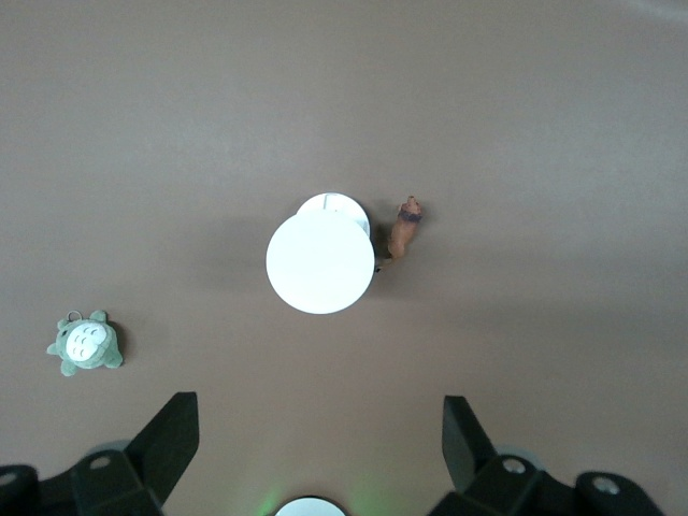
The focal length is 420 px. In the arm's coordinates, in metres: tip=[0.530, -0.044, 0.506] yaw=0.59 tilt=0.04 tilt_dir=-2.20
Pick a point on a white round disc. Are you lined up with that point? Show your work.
White round disc: at (320, 257)
Spot straight below the gripper: (348, 294)
Error right in the image ≈ -0.029 m
Error up in the image ≈ 0.040 m
Image right, in the arm's axes = (cos(yaw), sin(yaw)) = (cos(0.59), sin(0.59)) = (0.831, 0.556)
Image up, in the arm's axes = (-sin(yaw), cos(yaw)) = (-0.556, 0.831)
Move = error right · image right + error up · image up = -0.029 · (0.831, 0.556) + 0.040 · (-0.556, 0.831) = (-0.046, 0.017) m
Goal = tip + move = (0.530, -0.044) + (-0.046, 0.017) = (0.484, -0.027) m
Distance to move = √((-0.046)² + 0.017²) = 0.049 m
Lined up (within 0.02 m)? 0.049 ≥ 0.02, so no
